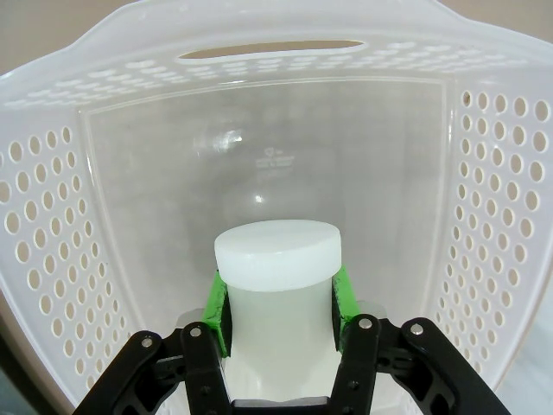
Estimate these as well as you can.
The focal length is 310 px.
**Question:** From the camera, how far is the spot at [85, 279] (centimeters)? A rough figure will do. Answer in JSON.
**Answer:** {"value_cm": 13}

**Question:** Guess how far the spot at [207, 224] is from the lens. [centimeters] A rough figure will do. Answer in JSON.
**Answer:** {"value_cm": 15}

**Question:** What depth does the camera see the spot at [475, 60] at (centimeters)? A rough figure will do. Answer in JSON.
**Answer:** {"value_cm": 9}

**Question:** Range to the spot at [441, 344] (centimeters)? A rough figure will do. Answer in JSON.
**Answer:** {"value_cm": 9}

